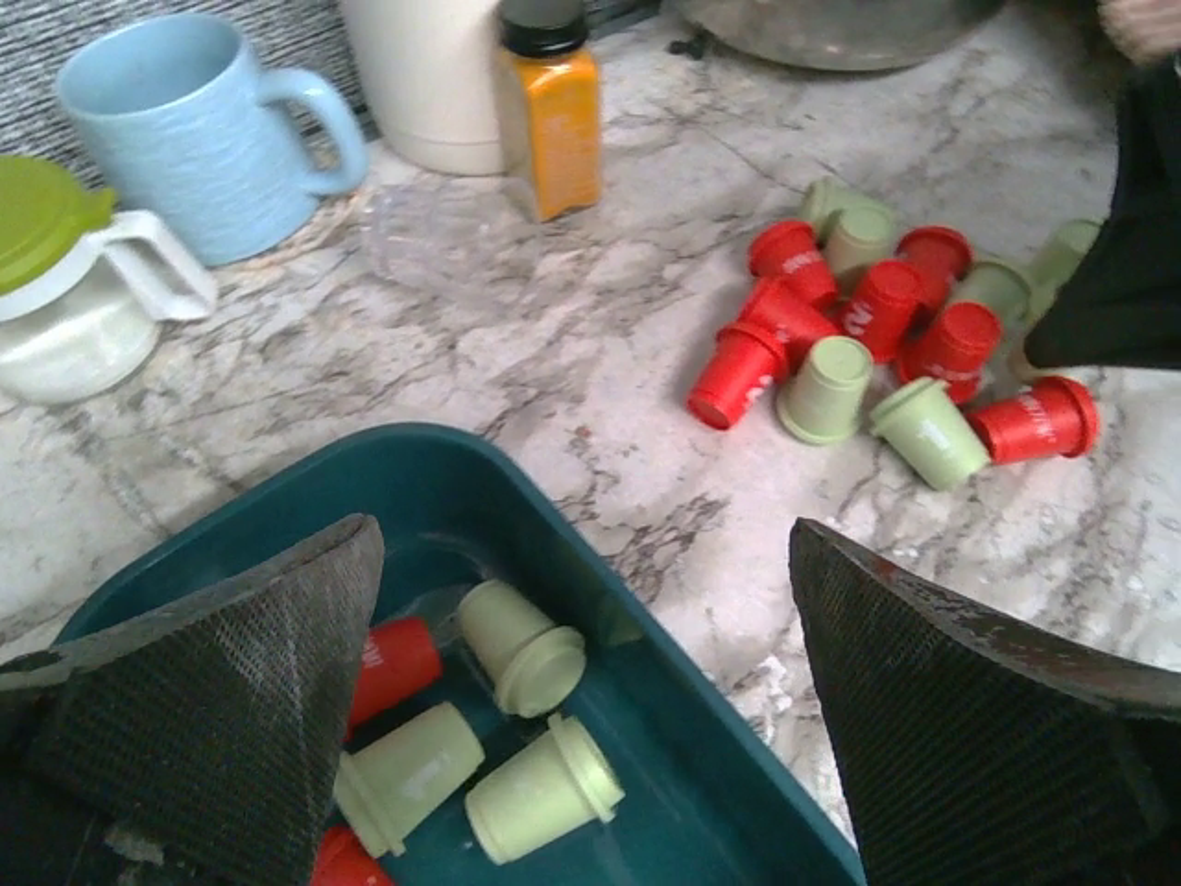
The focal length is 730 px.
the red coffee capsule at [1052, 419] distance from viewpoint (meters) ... 0.297
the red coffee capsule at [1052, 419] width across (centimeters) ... 3.0
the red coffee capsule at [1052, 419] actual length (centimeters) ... 4.7
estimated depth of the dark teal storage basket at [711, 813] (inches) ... 9.3
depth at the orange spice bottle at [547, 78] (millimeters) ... 335
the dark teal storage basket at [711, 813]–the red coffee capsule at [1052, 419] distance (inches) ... 8.3
